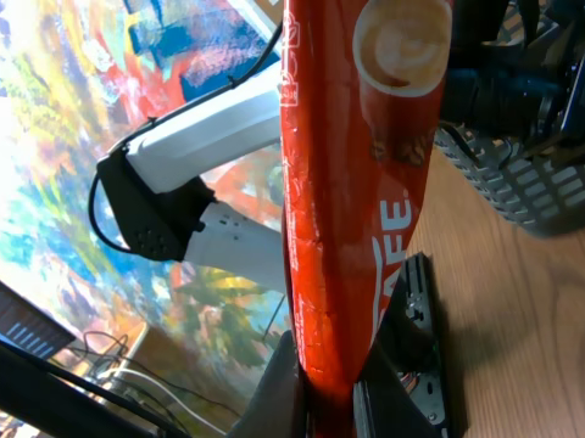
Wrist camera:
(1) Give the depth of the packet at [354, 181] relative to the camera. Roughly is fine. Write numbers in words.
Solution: three inches
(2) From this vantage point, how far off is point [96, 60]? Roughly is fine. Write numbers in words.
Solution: thirty-nine inches
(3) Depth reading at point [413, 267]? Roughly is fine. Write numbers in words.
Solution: twenty-six inches
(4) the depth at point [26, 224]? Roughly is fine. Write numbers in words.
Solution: fifty-three inches
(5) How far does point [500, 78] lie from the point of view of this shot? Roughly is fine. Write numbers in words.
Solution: ten inches
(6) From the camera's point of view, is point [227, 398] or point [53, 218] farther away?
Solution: point [227, 398]
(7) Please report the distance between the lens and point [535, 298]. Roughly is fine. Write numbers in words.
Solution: nineteen inches
